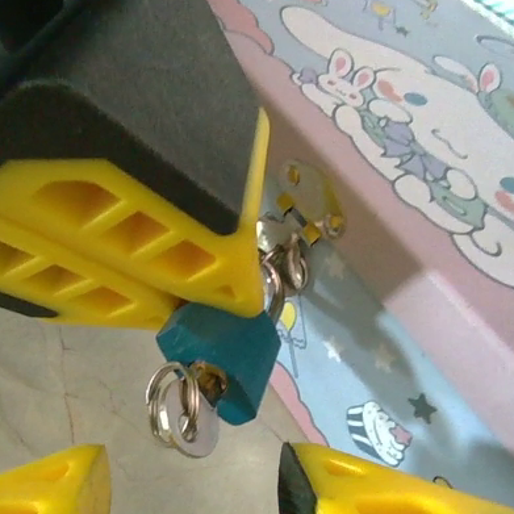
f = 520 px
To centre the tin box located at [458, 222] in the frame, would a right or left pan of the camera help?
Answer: right
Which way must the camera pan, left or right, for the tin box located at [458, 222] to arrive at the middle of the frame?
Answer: right
